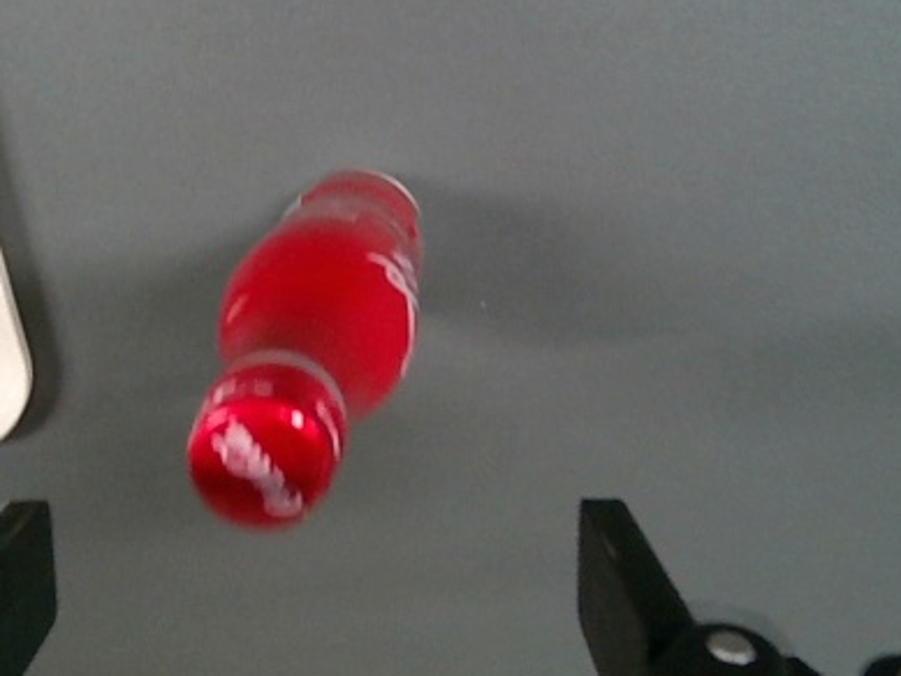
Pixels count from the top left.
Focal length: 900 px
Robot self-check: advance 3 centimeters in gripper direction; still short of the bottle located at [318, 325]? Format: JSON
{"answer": true}
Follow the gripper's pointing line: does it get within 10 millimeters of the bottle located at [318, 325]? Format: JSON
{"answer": false}
